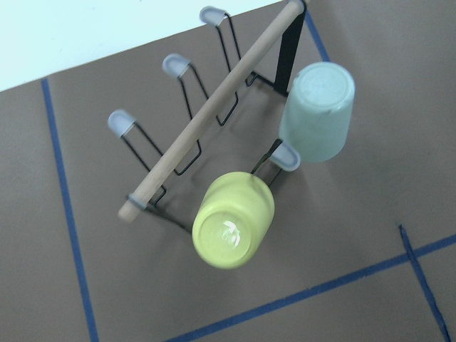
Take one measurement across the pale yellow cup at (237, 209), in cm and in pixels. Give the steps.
Real span ≈ 9.2 cm
Edges: (210, 264), (254, 175)
Span in pixels = √((254 - 210)² + (264 - 175)²) = 99 px
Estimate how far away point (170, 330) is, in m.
0.401
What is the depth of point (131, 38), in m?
0.540
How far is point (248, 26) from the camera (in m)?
0.498
